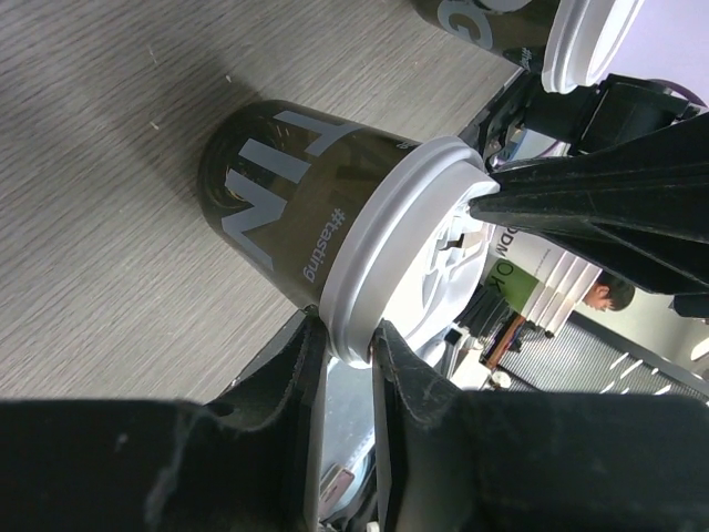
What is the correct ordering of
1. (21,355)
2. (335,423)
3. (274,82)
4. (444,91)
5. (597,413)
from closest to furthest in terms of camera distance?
(597,413), (21,355), (274,82), (444,91), (335,423)

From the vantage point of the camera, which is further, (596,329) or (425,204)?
(596,329)

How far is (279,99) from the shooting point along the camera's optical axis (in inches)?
7.57

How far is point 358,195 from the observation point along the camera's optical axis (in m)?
0.126

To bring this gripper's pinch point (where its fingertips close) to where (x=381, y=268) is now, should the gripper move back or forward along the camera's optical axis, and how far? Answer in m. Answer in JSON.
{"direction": "back", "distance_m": 0.028}

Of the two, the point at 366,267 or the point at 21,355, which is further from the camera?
the point at 21,355

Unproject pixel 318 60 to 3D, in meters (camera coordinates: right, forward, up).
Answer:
(-0.017, 0.200, 0.096)

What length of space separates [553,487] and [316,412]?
6.6 centimetres

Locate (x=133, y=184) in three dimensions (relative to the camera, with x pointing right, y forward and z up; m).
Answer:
(-0.080, 0.156, 0.030)

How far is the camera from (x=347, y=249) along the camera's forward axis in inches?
4.76

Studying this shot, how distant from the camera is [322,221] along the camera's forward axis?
131 millimetres

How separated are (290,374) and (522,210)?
0.313 ft

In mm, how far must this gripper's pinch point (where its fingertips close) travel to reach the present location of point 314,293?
21

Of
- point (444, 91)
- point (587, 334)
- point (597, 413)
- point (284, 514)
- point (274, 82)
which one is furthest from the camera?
point (587, 334)

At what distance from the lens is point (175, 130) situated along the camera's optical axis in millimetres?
158

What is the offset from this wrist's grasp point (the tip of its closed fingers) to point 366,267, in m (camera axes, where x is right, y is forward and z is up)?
(0.006, -0.029, 0.018)

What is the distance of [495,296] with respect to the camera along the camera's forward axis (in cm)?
71.9

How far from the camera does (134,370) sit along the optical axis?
20.4 centimetres

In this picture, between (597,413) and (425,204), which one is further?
(425,204)

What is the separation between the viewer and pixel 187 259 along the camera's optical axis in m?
0.196

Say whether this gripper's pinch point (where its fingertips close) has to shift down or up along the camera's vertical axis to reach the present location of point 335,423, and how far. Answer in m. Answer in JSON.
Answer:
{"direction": "down", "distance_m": 0.164}

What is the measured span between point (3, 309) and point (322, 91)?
15.8cm

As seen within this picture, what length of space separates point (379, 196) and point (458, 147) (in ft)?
0.110

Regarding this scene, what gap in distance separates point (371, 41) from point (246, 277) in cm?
14.1

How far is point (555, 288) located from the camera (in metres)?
0.666

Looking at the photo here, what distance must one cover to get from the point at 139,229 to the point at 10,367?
0.065 meters

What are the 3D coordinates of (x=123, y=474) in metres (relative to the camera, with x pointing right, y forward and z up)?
(-0.016, 0.030, -0.015)
